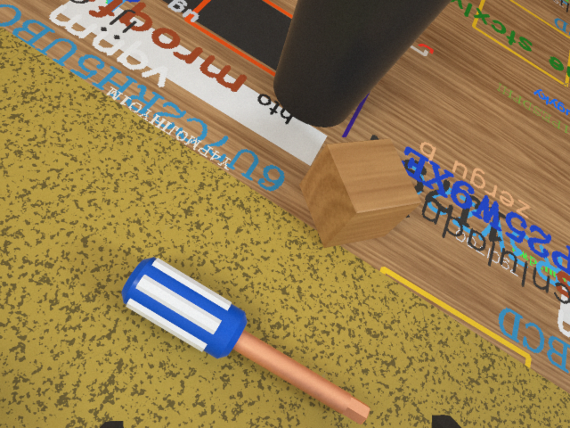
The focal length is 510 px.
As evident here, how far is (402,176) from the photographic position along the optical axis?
0.849ft

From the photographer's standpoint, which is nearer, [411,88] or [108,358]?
[108,358]

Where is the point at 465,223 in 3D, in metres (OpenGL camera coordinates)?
(0.112, -0.006, -0.315)

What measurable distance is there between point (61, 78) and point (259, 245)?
136 millimetres

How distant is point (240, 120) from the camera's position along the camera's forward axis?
0.293m

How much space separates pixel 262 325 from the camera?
0.779ft

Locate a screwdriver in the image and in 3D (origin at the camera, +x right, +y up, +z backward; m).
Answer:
(222, 330), at (-0.025, -0.047, -0.206)

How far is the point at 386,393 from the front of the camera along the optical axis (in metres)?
0.242

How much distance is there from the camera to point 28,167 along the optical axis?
0.776 ft

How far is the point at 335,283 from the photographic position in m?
0.262

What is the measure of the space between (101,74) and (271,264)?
139mm

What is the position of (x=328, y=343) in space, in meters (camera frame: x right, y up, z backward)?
(0.021, -0.062, -0.244)

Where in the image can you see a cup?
[345,53]

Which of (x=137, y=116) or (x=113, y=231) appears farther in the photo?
(x=137, y=116)

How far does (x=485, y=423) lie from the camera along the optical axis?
252mm

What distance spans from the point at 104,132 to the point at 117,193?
0.120ft

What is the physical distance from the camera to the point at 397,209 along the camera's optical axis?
0.831ft

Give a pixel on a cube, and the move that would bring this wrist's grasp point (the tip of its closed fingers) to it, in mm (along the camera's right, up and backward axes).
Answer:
(358, 191), offset (37, 64, -117)
